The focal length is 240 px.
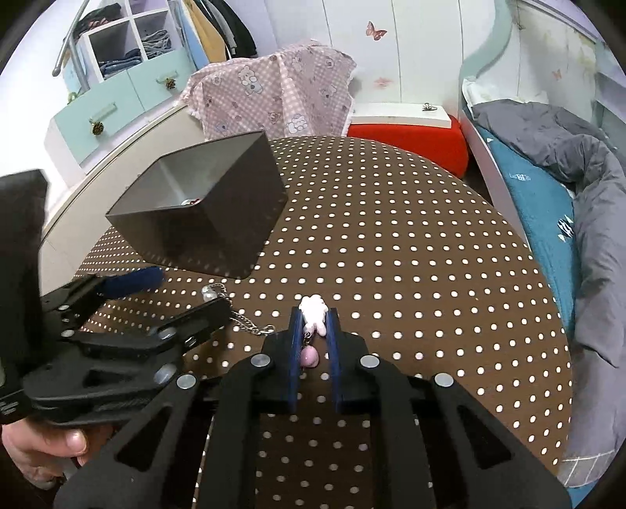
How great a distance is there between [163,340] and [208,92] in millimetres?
1098

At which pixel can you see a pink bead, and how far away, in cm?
(308, 356), 11.6 cm

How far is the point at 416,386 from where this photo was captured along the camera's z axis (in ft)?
0.211

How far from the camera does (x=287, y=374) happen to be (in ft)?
0.235

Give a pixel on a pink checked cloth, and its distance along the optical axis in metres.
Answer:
[273, 93], 0.754 metres

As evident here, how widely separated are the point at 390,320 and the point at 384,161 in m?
0.161

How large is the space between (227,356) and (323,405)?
6.4 cm

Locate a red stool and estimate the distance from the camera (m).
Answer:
(411, 137), 1.079 m

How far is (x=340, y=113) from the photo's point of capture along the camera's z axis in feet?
3.623

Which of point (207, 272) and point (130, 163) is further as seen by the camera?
point (130, 163)

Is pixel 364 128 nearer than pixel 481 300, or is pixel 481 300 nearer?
pixel 481 300

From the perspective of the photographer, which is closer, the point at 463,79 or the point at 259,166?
the point at 259,166

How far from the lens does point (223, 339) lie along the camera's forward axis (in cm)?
13.8

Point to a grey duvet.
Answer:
(567,148)

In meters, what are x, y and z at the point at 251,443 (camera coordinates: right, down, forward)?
(-0.015, 0.047, 0.046)

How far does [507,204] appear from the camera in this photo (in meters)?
0.589

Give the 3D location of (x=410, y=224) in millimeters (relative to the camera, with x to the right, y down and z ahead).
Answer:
(72, -23, 166)

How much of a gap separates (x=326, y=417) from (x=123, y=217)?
0.653ft

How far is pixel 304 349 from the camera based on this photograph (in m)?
0.120

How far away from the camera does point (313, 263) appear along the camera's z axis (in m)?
0.162

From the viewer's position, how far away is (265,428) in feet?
0.325
